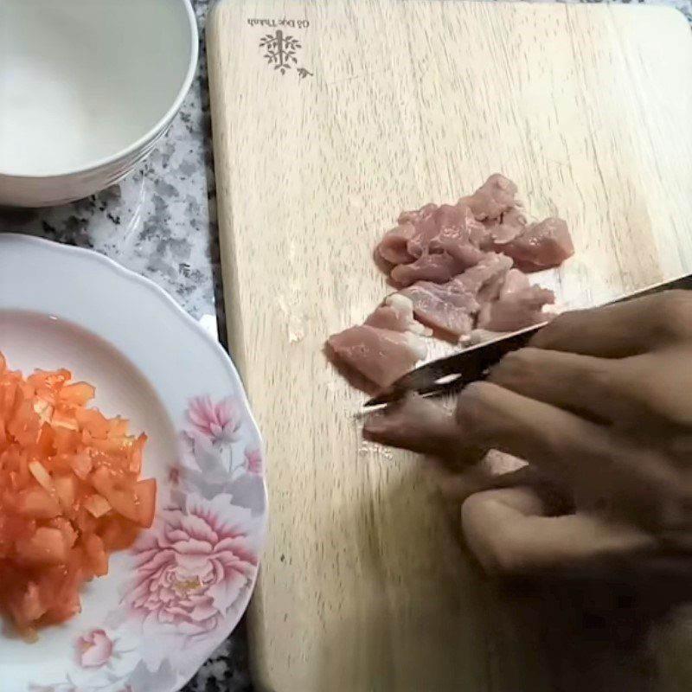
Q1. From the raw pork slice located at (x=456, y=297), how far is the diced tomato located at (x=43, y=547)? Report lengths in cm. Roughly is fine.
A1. My estimate is 22 centimetres.

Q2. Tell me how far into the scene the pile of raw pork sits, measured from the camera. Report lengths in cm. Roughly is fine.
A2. 73 centimetres from the camera.

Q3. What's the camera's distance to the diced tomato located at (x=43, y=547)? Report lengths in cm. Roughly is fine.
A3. Roughly 61 centimetres from the viewpoint.

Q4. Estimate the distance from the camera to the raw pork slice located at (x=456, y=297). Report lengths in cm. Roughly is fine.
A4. Around 73 centimetres.

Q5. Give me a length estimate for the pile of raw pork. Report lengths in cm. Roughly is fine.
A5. I make the pile of raw pork about 12 centimetres.

